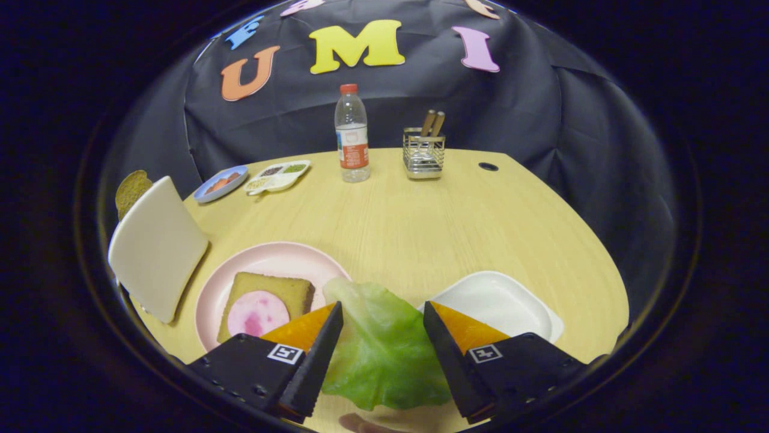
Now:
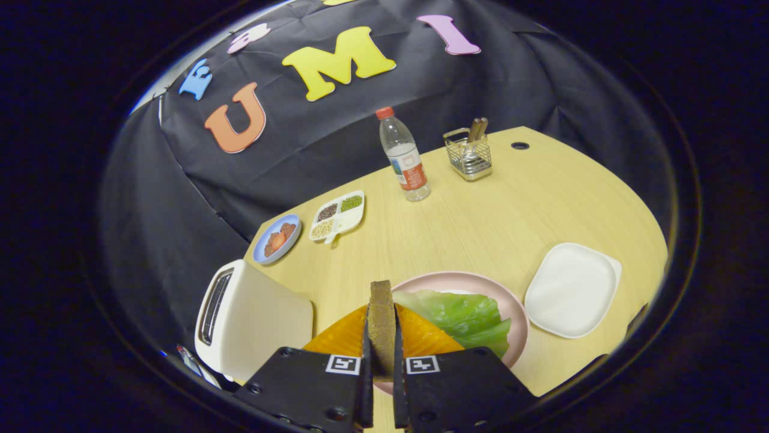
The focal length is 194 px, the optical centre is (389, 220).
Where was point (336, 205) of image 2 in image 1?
[282, 168]
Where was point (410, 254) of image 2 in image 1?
[308, 224]
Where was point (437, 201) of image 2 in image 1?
[368, 187]
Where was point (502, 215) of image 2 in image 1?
[423, 216]
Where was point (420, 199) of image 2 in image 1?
[354, 181]
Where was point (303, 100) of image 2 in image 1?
[307, 71]
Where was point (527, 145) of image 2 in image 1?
[496, 168]
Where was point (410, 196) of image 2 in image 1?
[346, 176]
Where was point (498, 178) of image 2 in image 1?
[444, 185]
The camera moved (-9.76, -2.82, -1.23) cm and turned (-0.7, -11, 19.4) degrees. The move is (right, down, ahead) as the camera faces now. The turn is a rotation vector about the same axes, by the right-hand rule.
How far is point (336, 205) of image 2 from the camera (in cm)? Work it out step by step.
Match in image 1: (282, 168)
Lens distortion: too large to triangulate
Depth ≈ 51.8 cm
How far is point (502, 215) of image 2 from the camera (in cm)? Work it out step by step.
Match in image 1: (423, 216)
Lens distortion: too large to triangulate
Depth ≈ 30.8 cm
